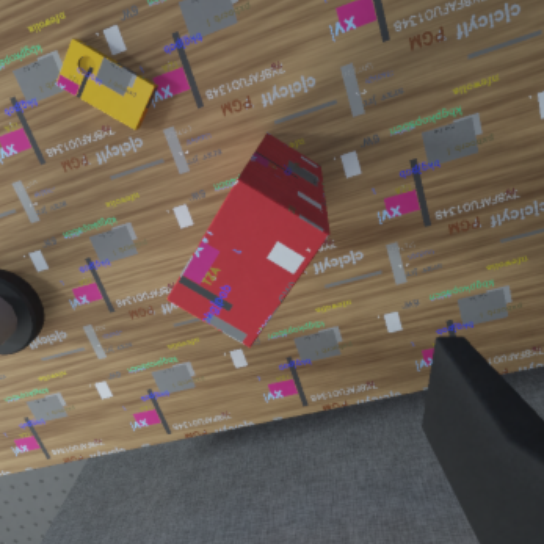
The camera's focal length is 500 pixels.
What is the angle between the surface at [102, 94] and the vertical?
approx. 90 degrees

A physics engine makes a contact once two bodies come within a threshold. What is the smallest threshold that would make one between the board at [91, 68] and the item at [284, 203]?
approx. 9.6 cm

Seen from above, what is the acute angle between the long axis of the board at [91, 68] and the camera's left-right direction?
approx. 30 degrees

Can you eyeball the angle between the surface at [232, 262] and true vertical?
approx. 90 degrees

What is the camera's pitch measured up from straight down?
approx. 22 degrees

